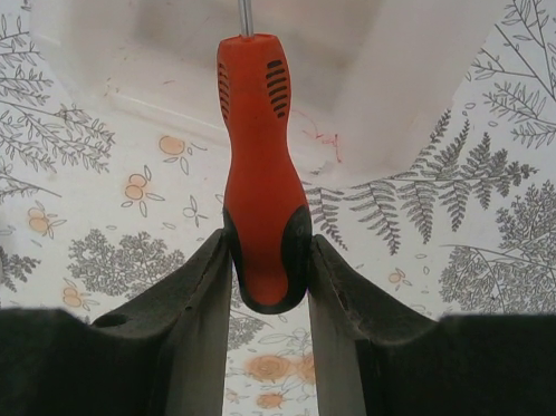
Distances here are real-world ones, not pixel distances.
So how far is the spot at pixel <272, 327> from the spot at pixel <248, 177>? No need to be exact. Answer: 0.20 metres
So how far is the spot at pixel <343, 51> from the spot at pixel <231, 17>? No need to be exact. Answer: 0.05 metres
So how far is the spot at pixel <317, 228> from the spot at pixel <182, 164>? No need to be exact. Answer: 0.08 metres
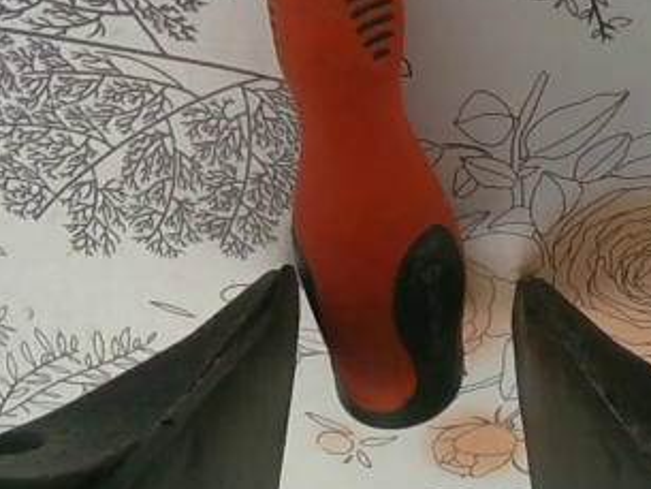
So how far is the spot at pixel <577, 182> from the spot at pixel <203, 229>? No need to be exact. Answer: 0.07 metres
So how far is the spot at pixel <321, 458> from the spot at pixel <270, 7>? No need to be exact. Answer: 0.11 metres
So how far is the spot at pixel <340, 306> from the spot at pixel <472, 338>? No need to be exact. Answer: 0.04 metres
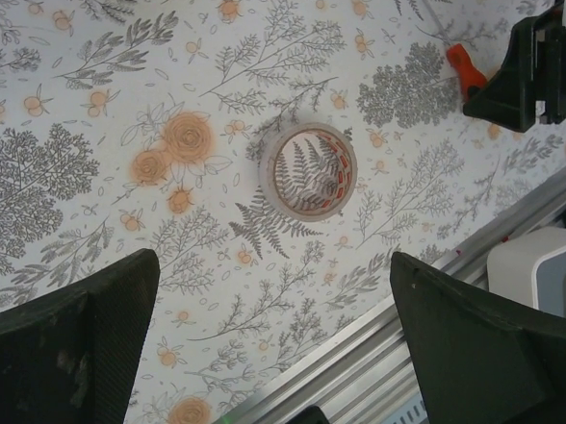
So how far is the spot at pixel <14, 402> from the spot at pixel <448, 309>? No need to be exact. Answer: 0.10 metres
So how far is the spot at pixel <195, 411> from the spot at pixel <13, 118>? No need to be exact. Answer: 0.31 metres
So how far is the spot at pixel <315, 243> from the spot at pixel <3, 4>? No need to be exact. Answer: 0.33 metres
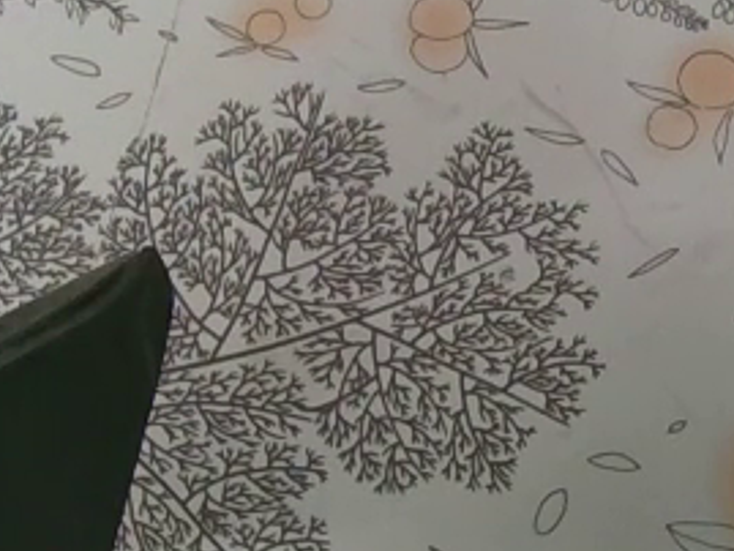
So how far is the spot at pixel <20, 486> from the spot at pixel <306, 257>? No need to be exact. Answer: 0.07 metres
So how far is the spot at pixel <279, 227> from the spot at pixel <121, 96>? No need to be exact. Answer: 0.04 metres
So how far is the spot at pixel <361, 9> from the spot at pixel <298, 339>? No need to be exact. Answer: 0.06 metres
